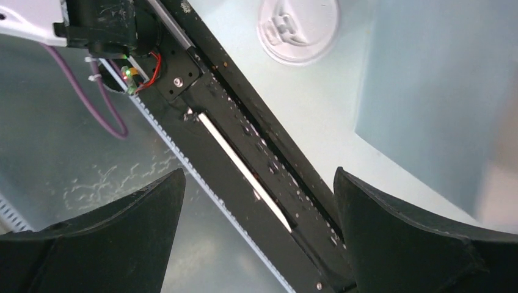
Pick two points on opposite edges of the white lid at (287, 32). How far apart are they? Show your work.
Real span ~ 7.8 cm
Endpoints: (258, 32), (335, 32)
Span in the image = 335 - 258 = 77 px
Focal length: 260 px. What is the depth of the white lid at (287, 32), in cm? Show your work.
Depth = focal length * real span / span in the image = 260 * 7.8 / 77 = 26.3 cm
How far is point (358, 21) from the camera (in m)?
0.347
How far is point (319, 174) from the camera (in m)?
0.401
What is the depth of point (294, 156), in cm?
40.2
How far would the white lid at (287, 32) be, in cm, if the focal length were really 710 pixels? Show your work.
Depth = focal length * real span / span in the image = 710 * 7.8 / 77 = 71.9 cm
